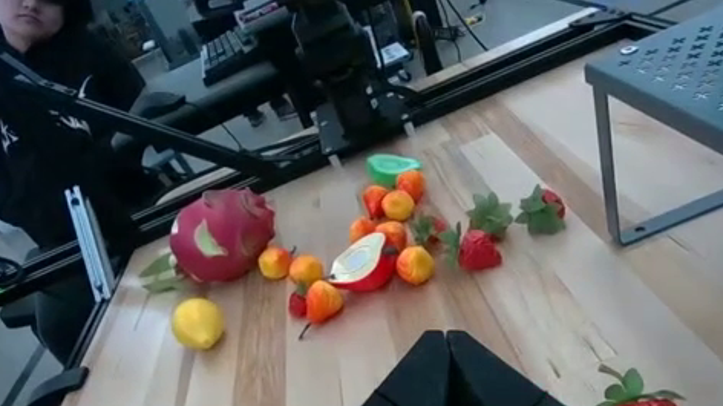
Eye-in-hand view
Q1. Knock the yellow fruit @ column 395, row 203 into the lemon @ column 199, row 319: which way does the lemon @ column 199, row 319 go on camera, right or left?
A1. left

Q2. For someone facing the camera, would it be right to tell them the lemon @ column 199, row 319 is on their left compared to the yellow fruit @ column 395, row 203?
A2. no

